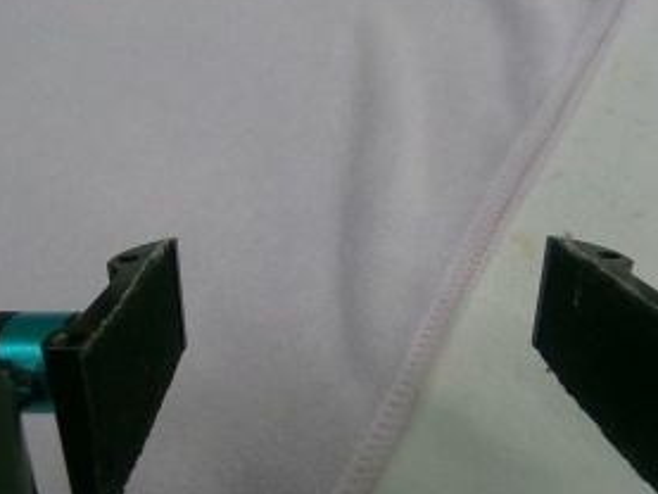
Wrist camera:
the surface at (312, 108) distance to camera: 210 mm
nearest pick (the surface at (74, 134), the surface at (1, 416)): the surface at (1, 416)
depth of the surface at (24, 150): 207 mm
